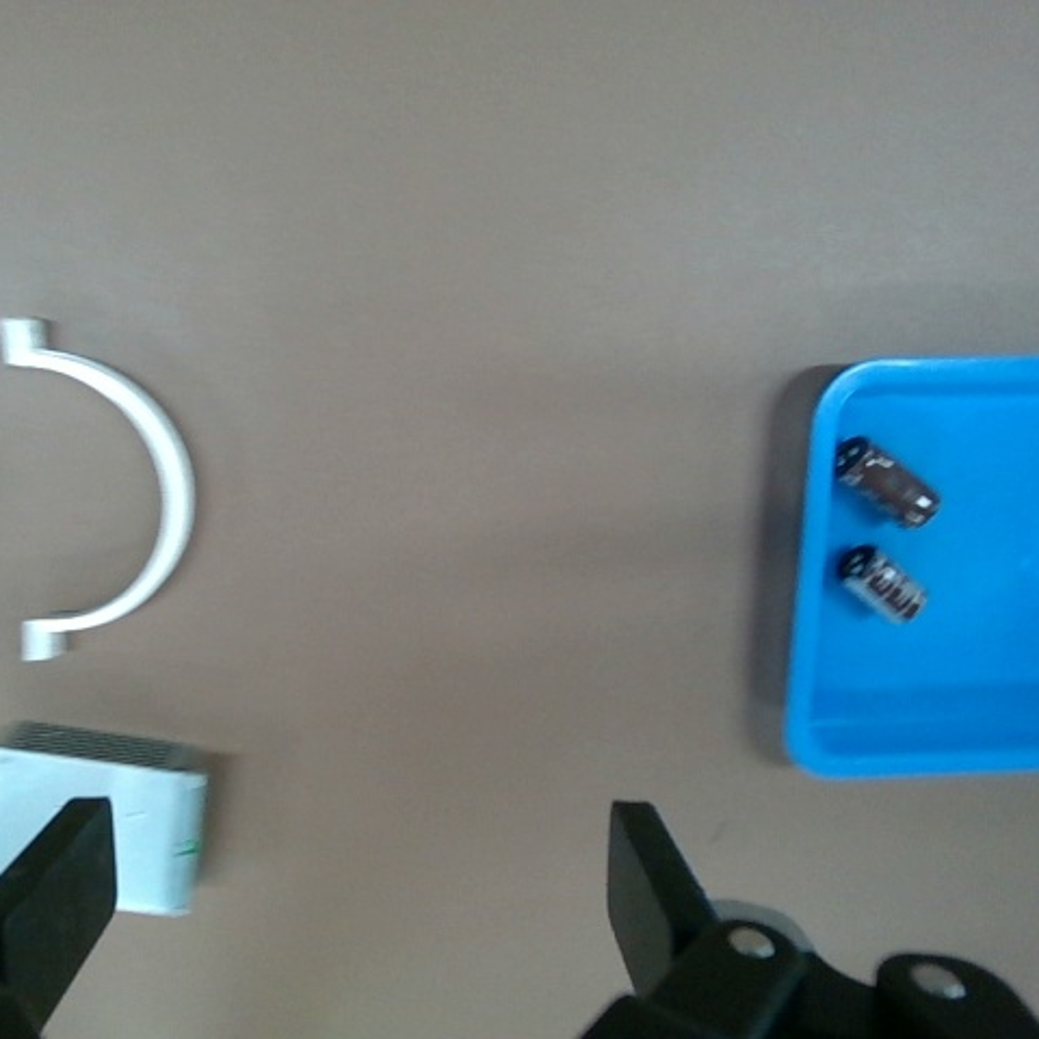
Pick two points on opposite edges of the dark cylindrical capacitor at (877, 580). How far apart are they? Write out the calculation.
Physical size ≈ 5.5 cm
Edges: (845, 555), (916, 612)
Size in the image = √((916 - 845)² + (612 - 555)²) = 91 px
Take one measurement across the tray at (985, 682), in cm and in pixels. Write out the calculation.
Physical size ≈ 26.0 cm
Edges: (942, 360), (942, 771)
Size in the image = 771 - 360 = 411 px
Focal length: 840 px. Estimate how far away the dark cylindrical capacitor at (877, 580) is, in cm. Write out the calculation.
Depth = focal length × physical size / size in the image = 840 × 5.5 / 91 = 50.8 cm
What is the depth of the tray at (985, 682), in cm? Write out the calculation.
Depth = focal length × physical size / size in the image = 840 × 26.0 / 411 = 53.1 cm
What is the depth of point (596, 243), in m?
0.48
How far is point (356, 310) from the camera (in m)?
0.48
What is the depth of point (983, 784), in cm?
57.5
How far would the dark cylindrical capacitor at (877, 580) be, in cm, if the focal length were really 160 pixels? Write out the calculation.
Depth = focal length × physical size / size in the image = 160 × 5.5 / 91 = 9.7 cm
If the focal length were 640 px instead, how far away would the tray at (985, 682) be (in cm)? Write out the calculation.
Depth = focal length × physical size / size in the image = 640 × 26.0 / 411 = 40.5 cm
